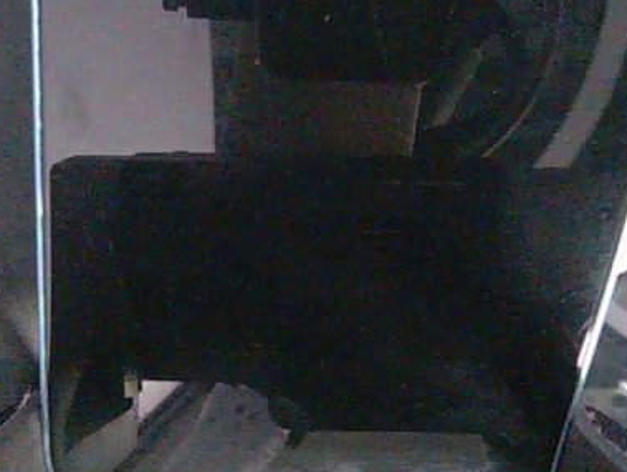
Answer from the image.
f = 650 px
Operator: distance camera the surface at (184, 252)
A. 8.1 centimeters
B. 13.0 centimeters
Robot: A
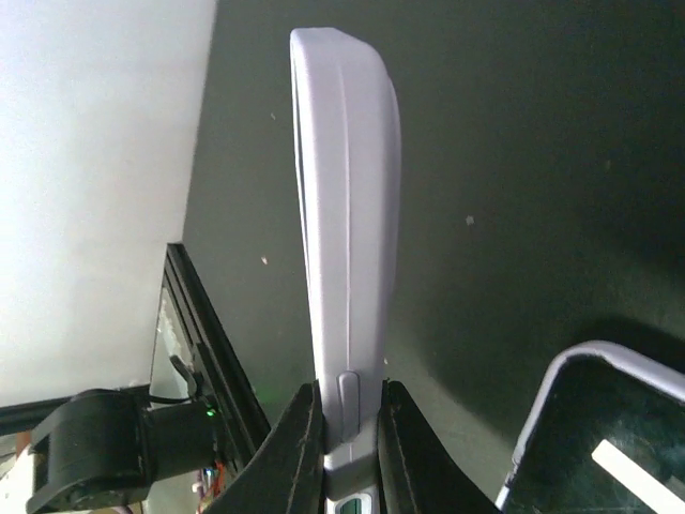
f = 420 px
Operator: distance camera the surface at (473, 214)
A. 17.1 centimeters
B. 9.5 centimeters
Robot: A
